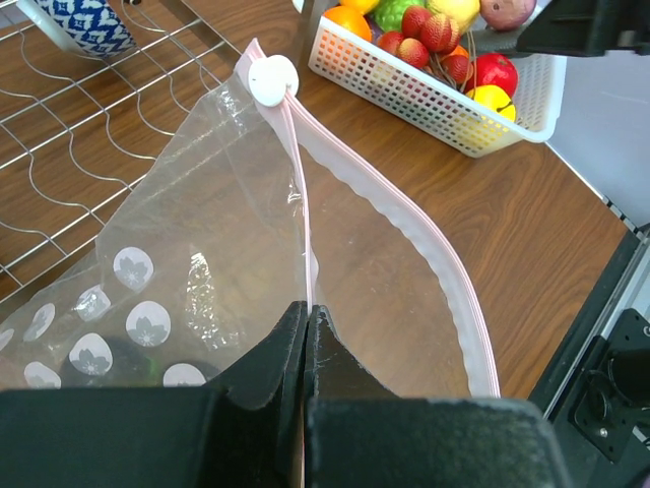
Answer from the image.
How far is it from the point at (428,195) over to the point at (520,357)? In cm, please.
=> The point at (520,357) lies at a distance from the point at (428,195) of about 22.6 cm.
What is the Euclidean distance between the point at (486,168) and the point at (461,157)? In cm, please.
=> A straight line from the point at (486,168) to the point at (461,157) would be 4.2 cm long.
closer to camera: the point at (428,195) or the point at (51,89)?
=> Weighing the point at (428,195) against the point at (51,89) for camera distance, the nearer is the point at (51,89).
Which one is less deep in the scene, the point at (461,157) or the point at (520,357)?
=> In the depth comparison of the point at (461,157) and the point at (520,357), the closer one is the point at (520,357).
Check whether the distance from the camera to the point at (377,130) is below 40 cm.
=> no
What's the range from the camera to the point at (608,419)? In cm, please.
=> The distance from the camera to the point at (608,419) comes out to 45.5 cm.
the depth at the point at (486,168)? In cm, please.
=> The point at (486,168) is at a depth of 56.4 cm.
